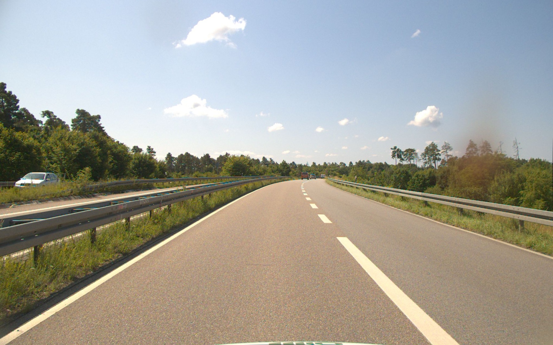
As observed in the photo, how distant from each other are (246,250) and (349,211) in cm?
1037

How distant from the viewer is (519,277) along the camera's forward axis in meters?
7.09

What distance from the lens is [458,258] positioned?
8.64 meters

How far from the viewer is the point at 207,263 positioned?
7.67m

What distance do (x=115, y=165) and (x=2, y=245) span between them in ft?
252

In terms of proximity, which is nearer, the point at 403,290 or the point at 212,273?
the point at 403,290

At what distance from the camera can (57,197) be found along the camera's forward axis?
20984 millimetres

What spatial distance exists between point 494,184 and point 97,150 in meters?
59.4

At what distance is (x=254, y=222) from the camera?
1398cm

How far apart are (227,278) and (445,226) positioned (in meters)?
9.16

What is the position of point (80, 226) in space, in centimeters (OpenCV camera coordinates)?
(-308, 83, 715)

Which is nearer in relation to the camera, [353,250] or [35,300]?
[35,300]

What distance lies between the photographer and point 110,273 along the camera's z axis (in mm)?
6952

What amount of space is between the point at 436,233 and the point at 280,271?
21.3 ft

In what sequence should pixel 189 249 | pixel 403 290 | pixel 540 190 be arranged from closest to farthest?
1. pixel 403 290
2. pixel 189 249
3. pixel 540 190

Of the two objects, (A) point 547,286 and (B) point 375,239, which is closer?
(A) point 547,286

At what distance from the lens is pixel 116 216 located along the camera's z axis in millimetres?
8740

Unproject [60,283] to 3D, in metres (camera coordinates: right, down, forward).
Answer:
(-2.90, 1.42, 6.09)

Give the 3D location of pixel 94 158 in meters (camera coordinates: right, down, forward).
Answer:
(-25.01, -1.42, 62.35)

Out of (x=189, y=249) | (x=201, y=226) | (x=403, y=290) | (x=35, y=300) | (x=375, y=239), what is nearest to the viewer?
(x=35, y=300)

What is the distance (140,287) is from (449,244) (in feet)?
23.0

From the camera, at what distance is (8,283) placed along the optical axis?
5578mm

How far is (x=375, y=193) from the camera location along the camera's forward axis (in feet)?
100
